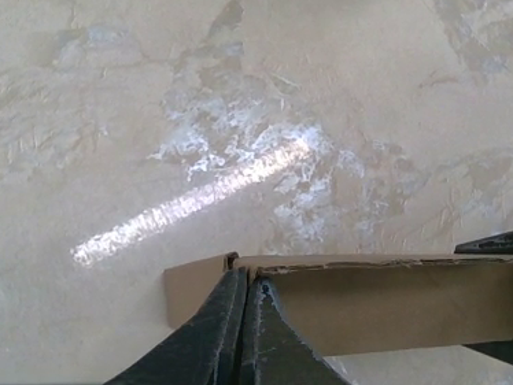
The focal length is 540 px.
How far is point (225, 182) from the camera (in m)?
0.306
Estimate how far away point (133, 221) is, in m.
0.286
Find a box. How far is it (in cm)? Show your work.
Location: (349, 303)
Edges: (426, 256), (426, 346)
Size in the image = 346 − 256 = 90 px
Actual size ≈ 3.0 cm
Distance = focal length × actual size / size in the image = 540 × 3.0 / 90 = 18.0 cm
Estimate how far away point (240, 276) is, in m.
0.141
